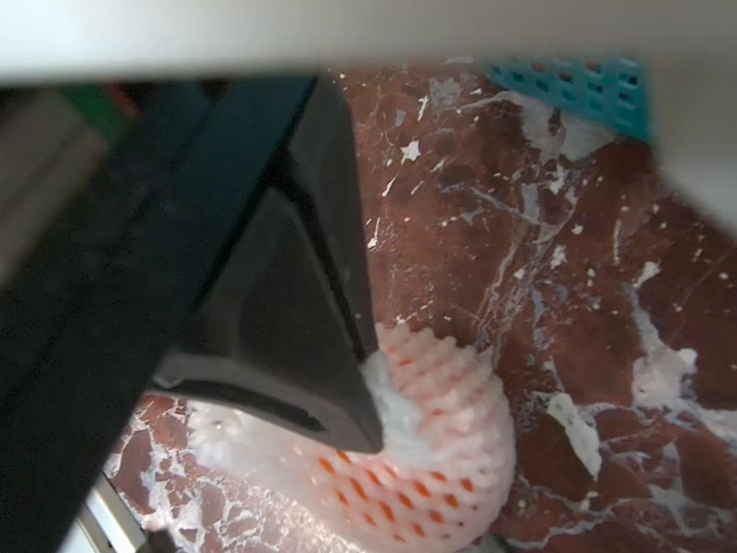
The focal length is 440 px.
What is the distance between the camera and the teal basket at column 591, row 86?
About 6.0 inches
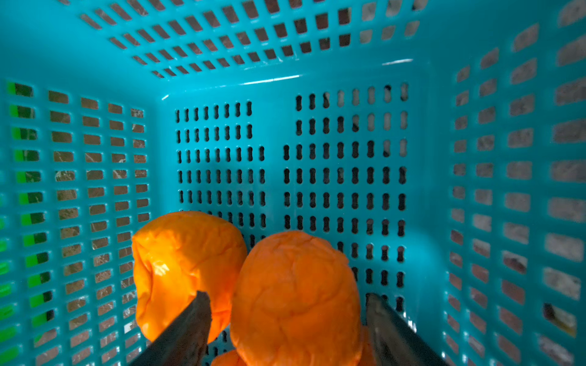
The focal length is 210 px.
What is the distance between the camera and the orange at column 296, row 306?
About 3.4 inches
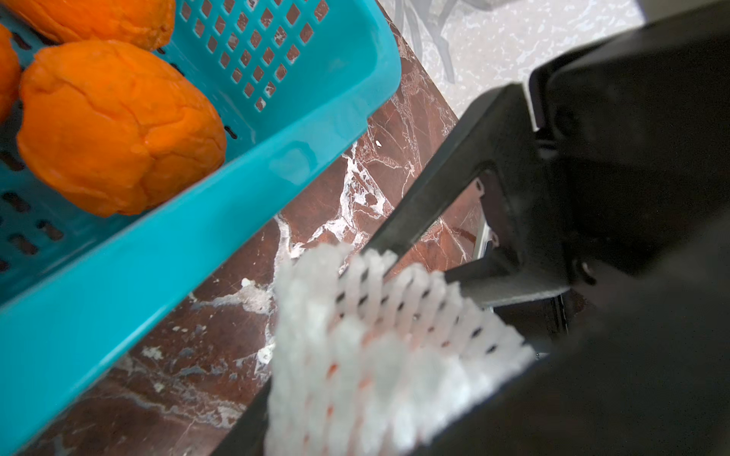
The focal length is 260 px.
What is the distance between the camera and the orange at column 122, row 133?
About 3.5 inches
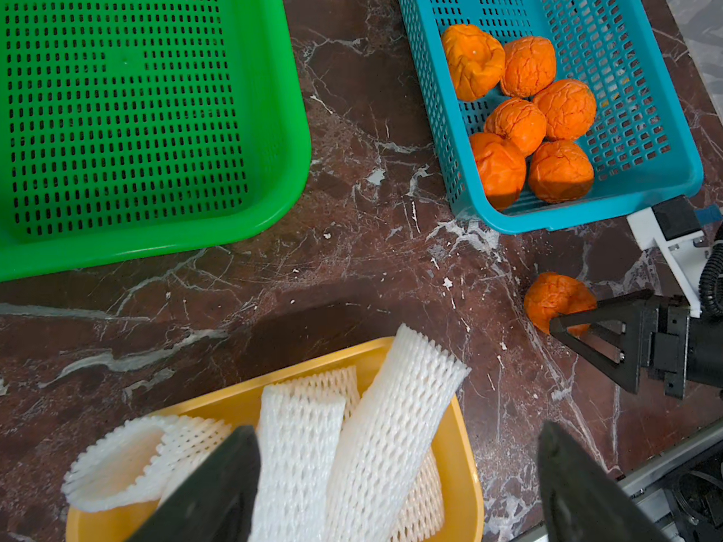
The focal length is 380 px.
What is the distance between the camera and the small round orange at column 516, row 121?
About 14.9 inches
